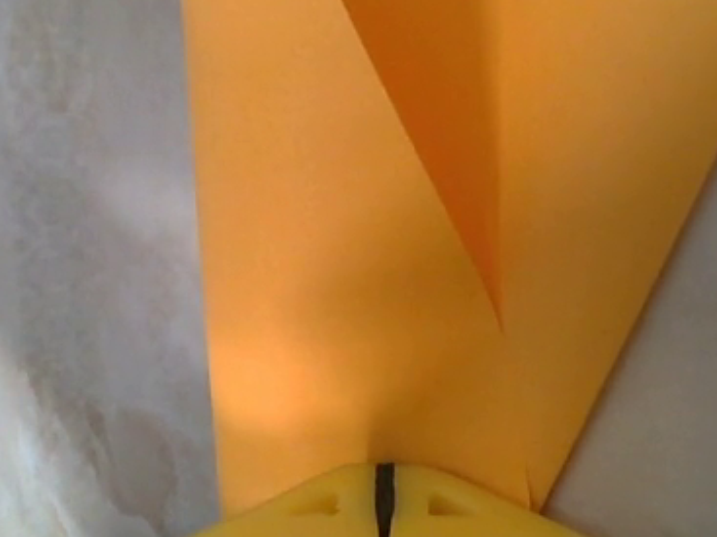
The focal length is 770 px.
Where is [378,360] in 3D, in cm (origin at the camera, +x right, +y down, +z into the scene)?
(0.2, 1.0, 8.9)

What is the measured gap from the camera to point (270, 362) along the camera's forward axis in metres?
0.100

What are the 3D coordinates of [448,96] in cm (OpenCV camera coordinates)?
(0.9, -1.7, 7.7)

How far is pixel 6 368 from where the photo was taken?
0.215m

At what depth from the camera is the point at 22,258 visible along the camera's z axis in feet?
0.633

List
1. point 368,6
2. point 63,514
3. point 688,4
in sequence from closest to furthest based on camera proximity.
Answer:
point 688,4
point 368,6
point 63,514

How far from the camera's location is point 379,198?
3.31 inches

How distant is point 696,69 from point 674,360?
1.01 inches

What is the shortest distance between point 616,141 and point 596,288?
0.045 ft

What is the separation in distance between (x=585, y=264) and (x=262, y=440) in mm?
54

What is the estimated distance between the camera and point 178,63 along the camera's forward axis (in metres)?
0.123

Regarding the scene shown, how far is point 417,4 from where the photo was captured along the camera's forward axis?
0.253 feet

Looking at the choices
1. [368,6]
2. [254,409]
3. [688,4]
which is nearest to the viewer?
[688,4]

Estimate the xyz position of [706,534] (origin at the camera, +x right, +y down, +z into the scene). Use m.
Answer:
(0.031, 0.024, 0.069)

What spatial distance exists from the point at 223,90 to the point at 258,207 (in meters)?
0.015

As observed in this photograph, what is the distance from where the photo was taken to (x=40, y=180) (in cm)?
17.6

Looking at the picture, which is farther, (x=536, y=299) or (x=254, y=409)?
(x=254, y=409)

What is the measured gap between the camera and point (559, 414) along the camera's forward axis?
0.076 metres

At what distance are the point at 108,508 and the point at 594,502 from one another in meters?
0.129

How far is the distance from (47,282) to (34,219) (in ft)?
0.050

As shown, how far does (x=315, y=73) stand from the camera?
8.6cm

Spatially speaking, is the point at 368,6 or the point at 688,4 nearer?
the point at 688,4
